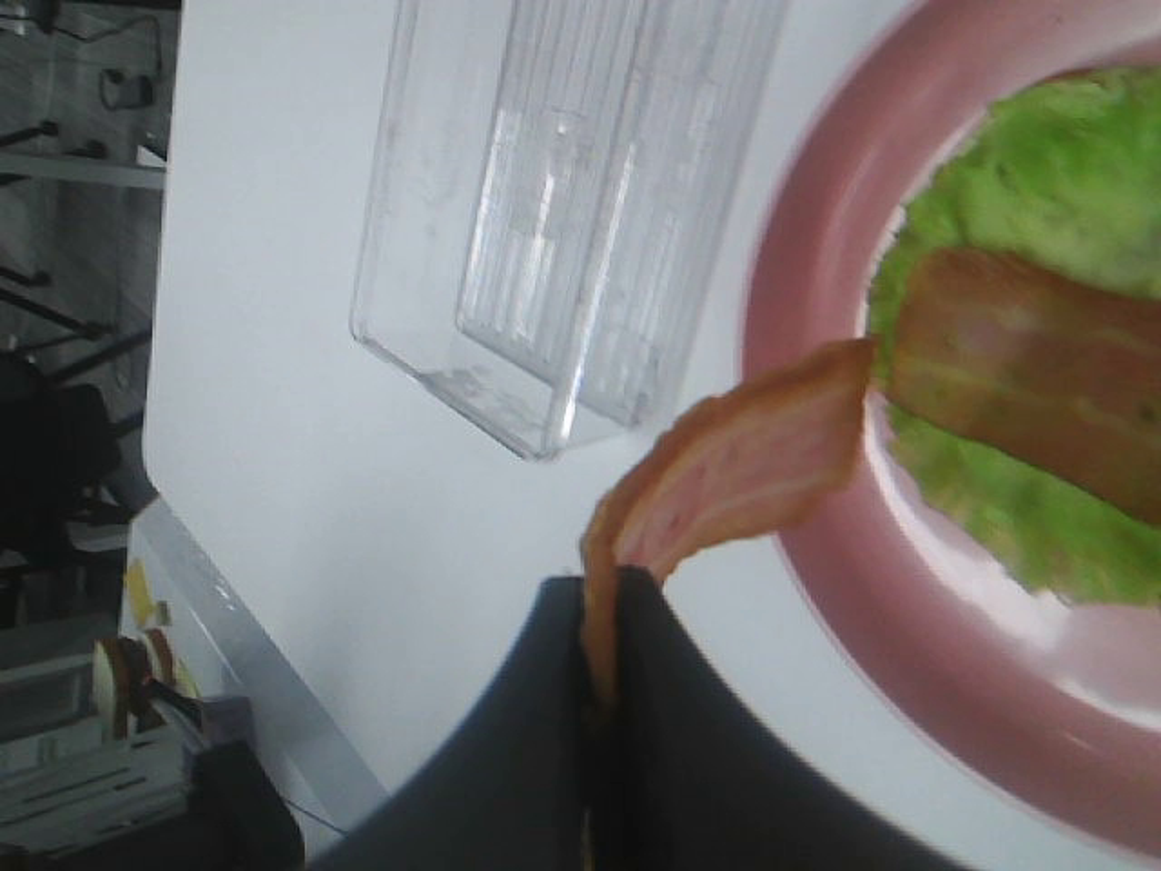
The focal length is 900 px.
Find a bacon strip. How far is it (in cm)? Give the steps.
Position in the image: (1029, 362)
Edge pixels: (1016, 458), (1072, 281)
Span in pixels = √((1072 - 1016)² + (458 - 281)²) = 186 px
Real span ≈ 4.3 cm
Depth = focal length × real span / span in pixels = 900 × 4.3 / 186 = 20.8 cm
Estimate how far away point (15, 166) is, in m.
2.545
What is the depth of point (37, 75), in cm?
365.3
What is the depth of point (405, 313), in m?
0.425
